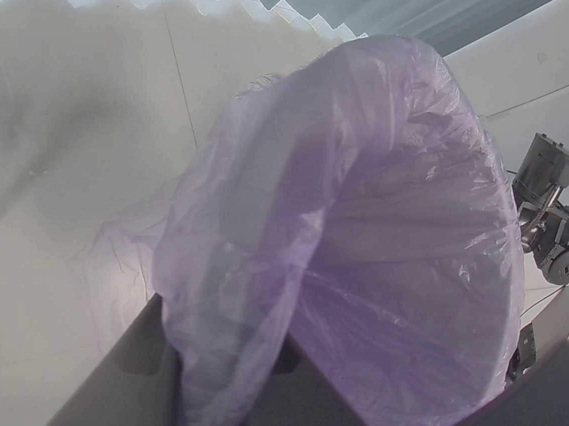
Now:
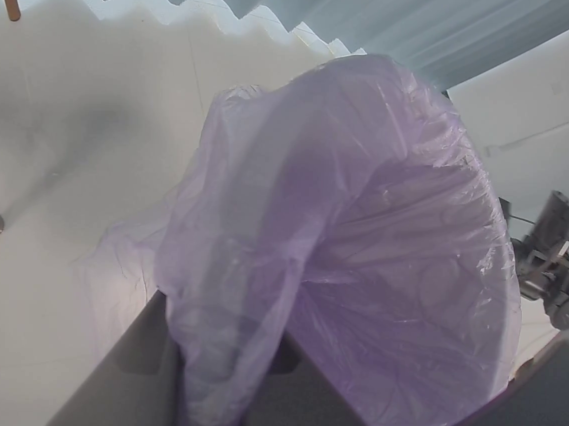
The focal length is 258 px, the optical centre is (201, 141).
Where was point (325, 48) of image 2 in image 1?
[306, 25]
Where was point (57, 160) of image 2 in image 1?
[40, 152]
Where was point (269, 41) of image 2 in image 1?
[249, 20]
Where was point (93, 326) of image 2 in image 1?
[90, 317]
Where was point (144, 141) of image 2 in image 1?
[127, 127]
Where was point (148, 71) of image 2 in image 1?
[127, 56]
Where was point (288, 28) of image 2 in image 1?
[268, 6]
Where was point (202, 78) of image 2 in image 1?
[183, 60]
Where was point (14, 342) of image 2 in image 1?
[13, 340]
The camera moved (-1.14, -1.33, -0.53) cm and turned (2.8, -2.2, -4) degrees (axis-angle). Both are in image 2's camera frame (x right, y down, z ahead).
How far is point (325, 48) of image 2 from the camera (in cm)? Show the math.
In image 1: (306, 25)
Lens distortion: too large to triangulate
Estimated depth ≈ 94.9 cm
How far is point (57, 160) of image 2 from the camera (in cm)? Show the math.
In image 1: (40, 152)
Lens distortion: too large to triangulate
Estimated depth ≈ 43.1 cm
